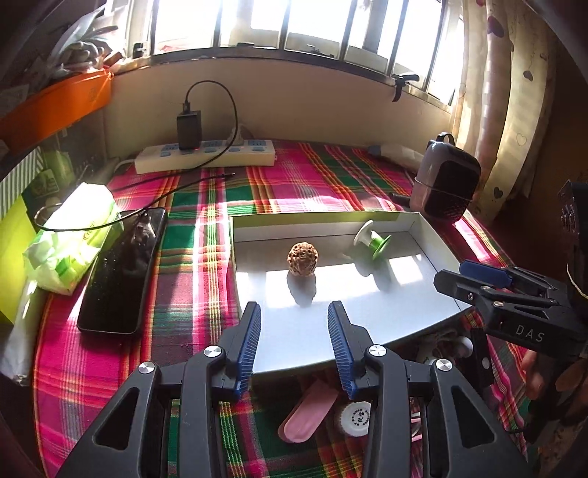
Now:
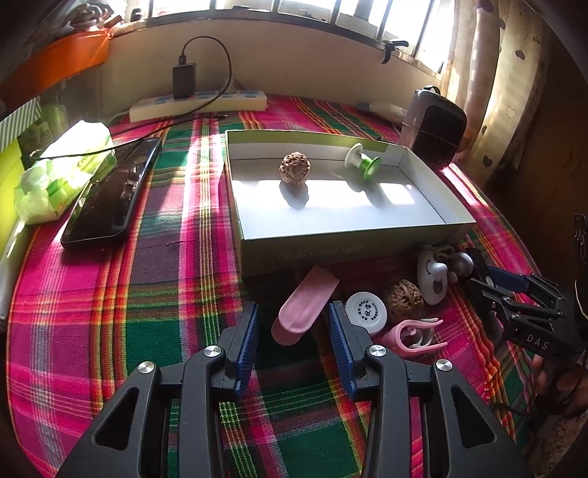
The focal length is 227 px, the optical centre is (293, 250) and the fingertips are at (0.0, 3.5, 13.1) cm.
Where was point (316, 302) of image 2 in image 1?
[317, 417]
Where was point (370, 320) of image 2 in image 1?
[362, 425]
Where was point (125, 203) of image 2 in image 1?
[136, 295]
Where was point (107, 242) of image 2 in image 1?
[124, 336]
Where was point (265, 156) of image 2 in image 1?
[273, 237]
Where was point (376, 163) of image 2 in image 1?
[387, 242]
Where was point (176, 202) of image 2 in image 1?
[186, 296]
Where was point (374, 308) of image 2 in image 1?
[367, 414]
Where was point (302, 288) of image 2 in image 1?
[304, 405]
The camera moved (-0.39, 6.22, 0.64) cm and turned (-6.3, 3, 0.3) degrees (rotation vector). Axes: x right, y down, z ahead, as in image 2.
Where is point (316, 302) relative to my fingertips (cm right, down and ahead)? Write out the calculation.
In image 1: (317, 417)
Lens distortion: too large to triangulate
Depth by eye: about 11.6 cm
Right of the camera = (x - centre x) * depth / focal length = (316 - 293) * 11.6 / 227 = 1.2 cm
Down from the camera = (y - centre y) * depth / focal length = (302 - 250) * 11.6 / 227 = 2.7 cm
Offset = (right, down, depth) - fingertips = (1.2, 2.7, 11.6) - (0.0, 3.5, 13.1) = (1.2, -0.8, -1.5) cm
Would the fingertips close on that exact spot? maybe
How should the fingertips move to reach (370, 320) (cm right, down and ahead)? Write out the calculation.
In image 1: (362, 425)
Lens distortion: too large to triangulate
Depth by eye: about 11.8 cm
Right of the camera: about 4.3 cm
Down from the camera: about 4.0 cm
Offset = (right, down, depth) - fingertips = (4.3, 4.0, 11.8) - (0.0, 3.5, 13.1) = (4.3, 0.5, -1.3) cm
Would the fingertips close on that exact spot? maybe
